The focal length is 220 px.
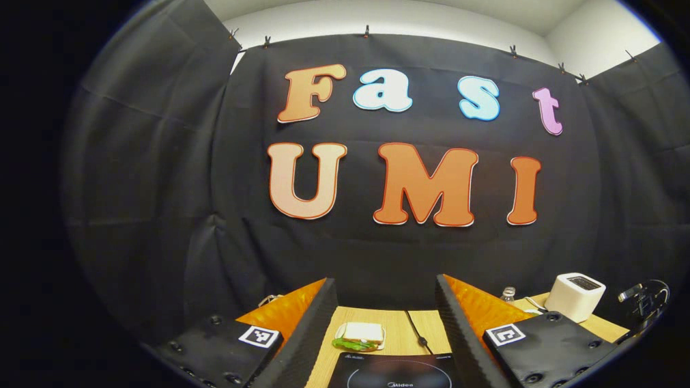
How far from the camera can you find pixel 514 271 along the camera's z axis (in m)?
0.599

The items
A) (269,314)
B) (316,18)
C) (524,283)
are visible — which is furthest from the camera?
(316,18)

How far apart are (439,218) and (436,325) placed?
42.1 centimetres

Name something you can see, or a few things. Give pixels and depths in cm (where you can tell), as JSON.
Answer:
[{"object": "sandwich", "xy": [360, 336], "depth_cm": 48.1}, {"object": "cooktop", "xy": [394, 386]}]

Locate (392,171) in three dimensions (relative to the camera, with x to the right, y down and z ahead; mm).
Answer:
(152, -84, 693)

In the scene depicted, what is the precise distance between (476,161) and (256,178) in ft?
2.659

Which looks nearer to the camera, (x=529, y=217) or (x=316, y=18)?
(x=529, y=217)

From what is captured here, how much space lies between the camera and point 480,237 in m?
0.635

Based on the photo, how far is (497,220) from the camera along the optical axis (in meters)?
0.619

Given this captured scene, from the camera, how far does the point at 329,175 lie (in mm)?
741

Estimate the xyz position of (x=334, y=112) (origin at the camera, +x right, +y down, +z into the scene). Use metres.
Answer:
(-0.048, -0.332, 0.741)

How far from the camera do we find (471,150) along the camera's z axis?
63.7 centimetres

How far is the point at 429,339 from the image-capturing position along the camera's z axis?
1.536ft

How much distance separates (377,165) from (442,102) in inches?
14.04

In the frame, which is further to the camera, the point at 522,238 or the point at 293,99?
the point at 293,99

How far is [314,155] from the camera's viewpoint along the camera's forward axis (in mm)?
754

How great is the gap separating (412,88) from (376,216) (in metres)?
0.540

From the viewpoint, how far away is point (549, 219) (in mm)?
564
